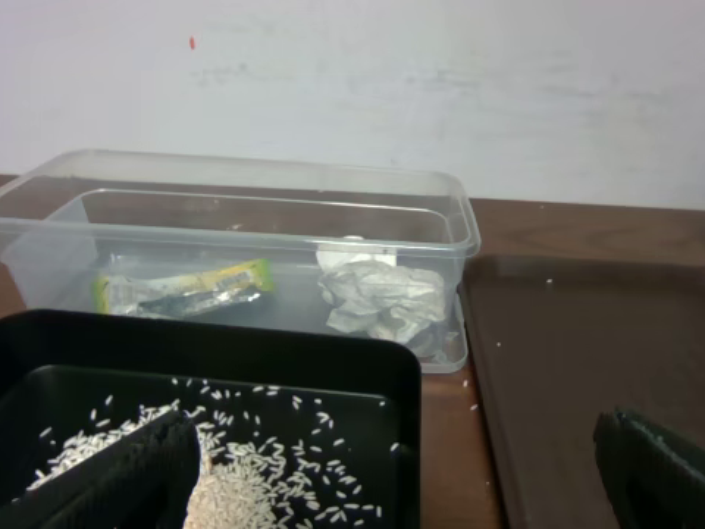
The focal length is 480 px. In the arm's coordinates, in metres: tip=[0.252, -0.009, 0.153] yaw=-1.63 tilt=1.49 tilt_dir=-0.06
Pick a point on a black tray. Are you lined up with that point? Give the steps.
Black tray: pixel (35, 372)
Where the gripper would land if it went straight down: below the picture
Gap right in the picture ≈ -0.224 m
Gap up in the picture ≈ 0.167 m
Picture right, in the arm's axes = (cos(yaw), sin(yaw)) = (cos(-1.63), sin(-1.63)) = (-0.059, -0.998)
Picture up, in the arm's axes = (-sin(yaw), cos(yaw)) = (0.998, -0.059)
Move = gap right · picture right + gap up · picture up = -0.224 · (-0.059, -0.998) + 0.167 · (0.998, -0.059) = (0.180, 0.214) m
Goal = tip + move = (0.252, -0.009) + (0.180, 0.214) = (0.432, 0.205) m
Length of the move = √(0.180² + 0.214²) = 0.280 m
Lined up (within 0.02 m)? 0.280 ≥ 0.02, so no
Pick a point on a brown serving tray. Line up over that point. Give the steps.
Brown serving tray: pixel (663, 340)
Where the gripper would land if it went straight down: below the picture
Gap right in the picture ≈ 0.236 m
Gap up in the picture ≈ 0.241 m
Picture right, in the arm's axes = (cos(yaw), sin(yaw)) = (cos(-1.63), sin(-1.63)) = (-0.059, -0.998)
Picture up, in the arm's axes = (-sin(yaw), cos(yaw)) = (0.998, -0.059)
Move = gap right · picture right + gap up · picture up = 0.236 · (-0.059, -0.998) + 0.241 · (0.998, -0.059) = (0.227, -0.250) m
Goal = tip + move = (0.252, -0.009) + (0.227, -0.250) = (0.479, -0.259) m
Length of the move = √(0.227² + (-0.250)²) = 0.338 m
Lined up to begin with (within 0.02 m)? 0.338 ≥ 0.02, so no
